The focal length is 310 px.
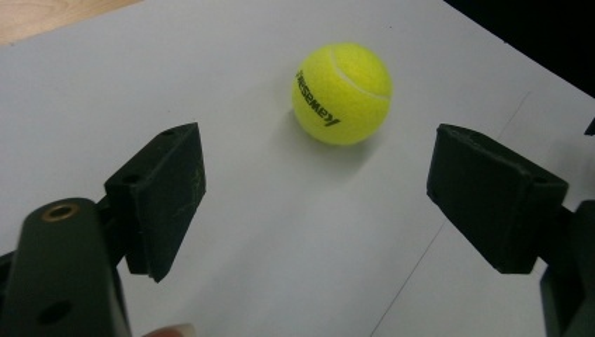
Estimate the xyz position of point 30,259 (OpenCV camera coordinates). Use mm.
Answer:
(-50, 17, 57)

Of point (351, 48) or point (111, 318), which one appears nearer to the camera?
point (111, 318)

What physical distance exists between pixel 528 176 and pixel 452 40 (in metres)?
0.32

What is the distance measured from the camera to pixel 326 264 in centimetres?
17.9

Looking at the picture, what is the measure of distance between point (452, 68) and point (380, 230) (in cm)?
20.6

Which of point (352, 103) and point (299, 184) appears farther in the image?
point (299, 184)

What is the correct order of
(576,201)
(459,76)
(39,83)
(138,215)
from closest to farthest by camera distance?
(138,215) < (39,83) < (576,201) < (459,76)

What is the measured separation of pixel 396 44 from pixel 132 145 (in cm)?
25.9

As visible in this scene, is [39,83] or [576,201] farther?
[576,201]

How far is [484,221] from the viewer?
0.08 metres

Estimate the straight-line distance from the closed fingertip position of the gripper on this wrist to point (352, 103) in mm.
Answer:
83

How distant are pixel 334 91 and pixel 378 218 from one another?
0.09 meters

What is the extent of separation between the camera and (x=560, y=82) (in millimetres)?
333

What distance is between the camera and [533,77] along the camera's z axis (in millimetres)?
328

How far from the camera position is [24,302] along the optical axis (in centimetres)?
4.9

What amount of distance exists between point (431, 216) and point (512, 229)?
145 millimetres

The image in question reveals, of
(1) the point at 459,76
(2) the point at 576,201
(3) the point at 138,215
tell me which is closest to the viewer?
(3) the point at 138,215

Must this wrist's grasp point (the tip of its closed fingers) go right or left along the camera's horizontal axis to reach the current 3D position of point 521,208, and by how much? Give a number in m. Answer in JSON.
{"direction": "right", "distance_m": 0.049}

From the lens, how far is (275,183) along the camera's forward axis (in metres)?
0.20

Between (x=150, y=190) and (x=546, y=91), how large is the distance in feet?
1.30

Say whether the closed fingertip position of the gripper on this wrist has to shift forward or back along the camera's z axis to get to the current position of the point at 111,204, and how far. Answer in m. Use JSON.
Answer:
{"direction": "back", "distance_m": 0.036}

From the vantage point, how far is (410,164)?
0.760 ft

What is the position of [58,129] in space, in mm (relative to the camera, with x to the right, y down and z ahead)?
(-148, -24, 186)

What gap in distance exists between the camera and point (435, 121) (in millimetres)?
262

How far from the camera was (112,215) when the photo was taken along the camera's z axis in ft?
0.24

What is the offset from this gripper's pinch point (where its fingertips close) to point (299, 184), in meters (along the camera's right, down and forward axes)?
(-0.003, 0.015, 0.095)

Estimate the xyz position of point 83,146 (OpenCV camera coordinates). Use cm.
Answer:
(-13.0, -1.3, 18.4)
